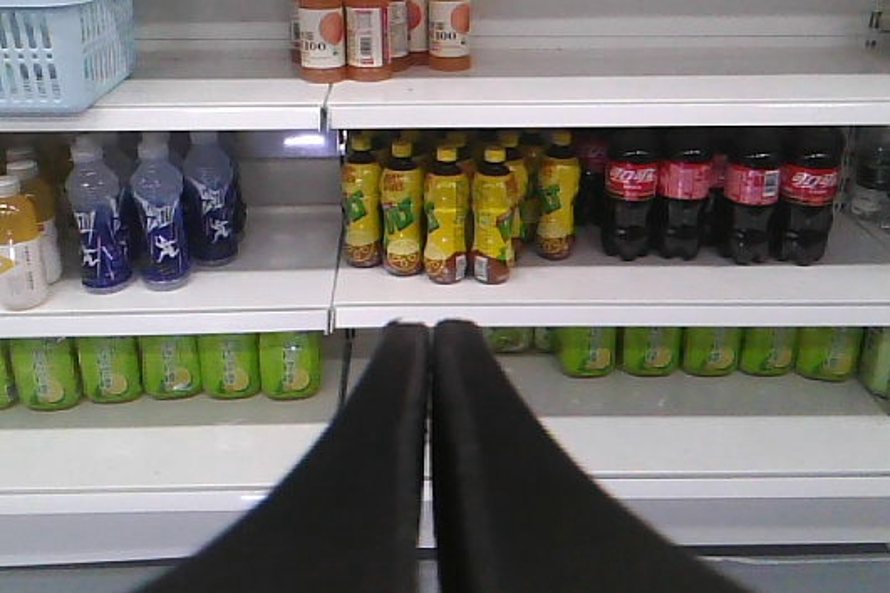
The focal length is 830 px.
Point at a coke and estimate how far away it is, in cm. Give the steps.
Location: (807, 185)
Endpoints: (780, 189), (833, 198)
Size in pixels = √((833 − 780)² + (198 − 189)²) = 54 px
Actual size ≈ 7.6 cm
Depth = focal length × actual size / size in pixels = 830 × 7.6 / 54 = 116.8 cm
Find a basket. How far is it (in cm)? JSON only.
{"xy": [39, 34], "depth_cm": 96.8}
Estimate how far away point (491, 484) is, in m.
0.076
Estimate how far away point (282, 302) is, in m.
1.186
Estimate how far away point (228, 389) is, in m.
1.381
